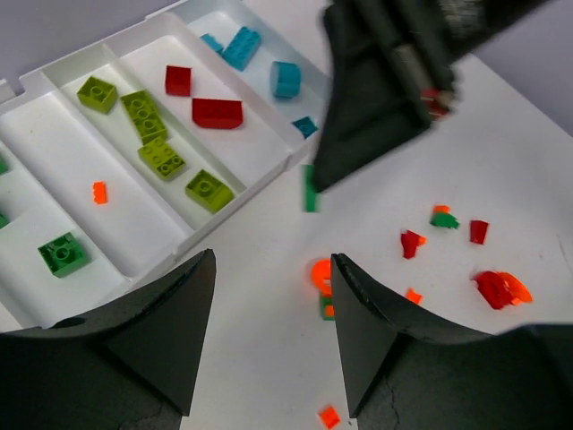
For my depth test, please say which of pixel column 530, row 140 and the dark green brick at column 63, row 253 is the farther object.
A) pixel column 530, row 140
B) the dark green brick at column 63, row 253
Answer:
A) pixel column 530, row 140
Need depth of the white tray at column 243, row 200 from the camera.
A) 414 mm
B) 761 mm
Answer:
A) 414 mm
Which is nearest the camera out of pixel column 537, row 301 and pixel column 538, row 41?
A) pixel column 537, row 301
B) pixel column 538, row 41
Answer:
A) pixel column 537, row 301
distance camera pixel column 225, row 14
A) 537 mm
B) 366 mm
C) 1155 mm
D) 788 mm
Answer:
A) 537 mm
